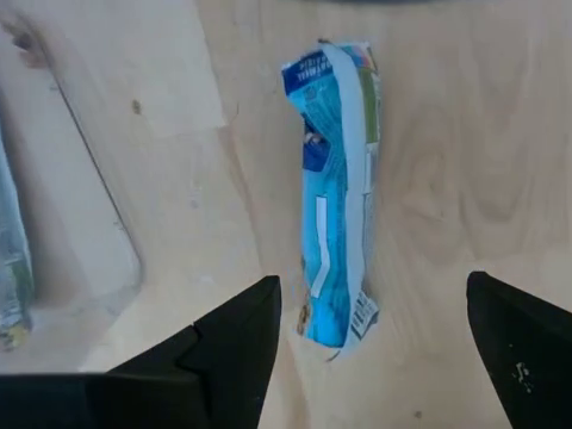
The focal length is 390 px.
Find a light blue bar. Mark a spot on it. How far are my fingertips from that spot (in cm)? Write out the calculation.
Where the fingertips would meet: pixel (371, 285), depth ~ 11.0 cm
Light blue bar: pixel (335, 257), depth ~ 15.6 cm
Forward = object depth - fingertip depth = 15.6 - 11.0 = 4.6 cm
Right of the fingertips ~ -1.0 cm
Down from the fingertips ~ -0.3 cm
Distance = sqrt(forward**2 + right**2 + down**2) = sqrt(4.6**2 + (-1.0)**2 + (-0.3)**2) = 4.7 cm
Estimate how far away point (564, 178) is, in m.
0.169
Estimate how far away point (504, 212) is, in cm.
17.5
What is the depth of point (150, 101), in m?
0.167
